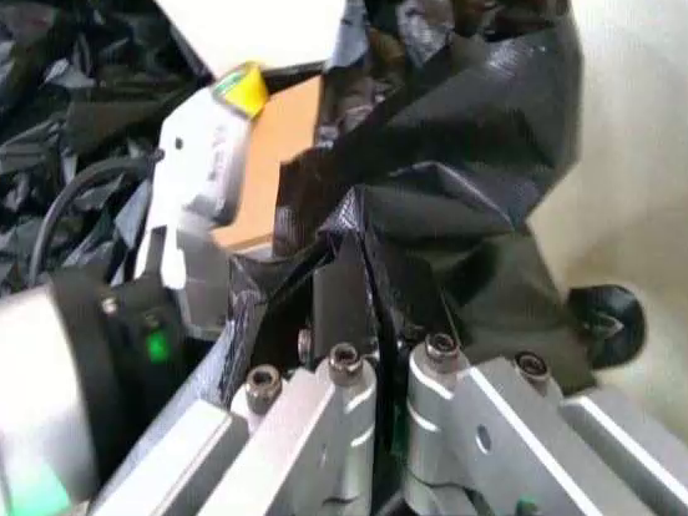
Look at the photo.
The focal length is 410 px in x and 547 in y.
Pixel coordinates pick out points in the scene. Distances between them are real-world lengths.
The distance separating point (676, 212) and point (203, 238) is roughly 44 centimeters.
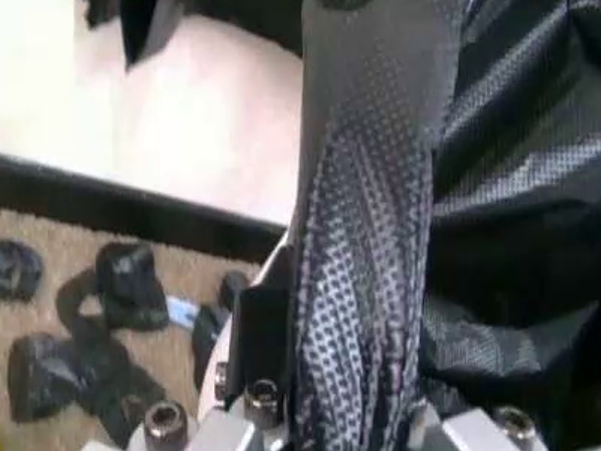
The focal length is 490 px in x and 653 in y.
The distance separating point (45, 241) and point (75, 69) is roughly 14 centimeters.
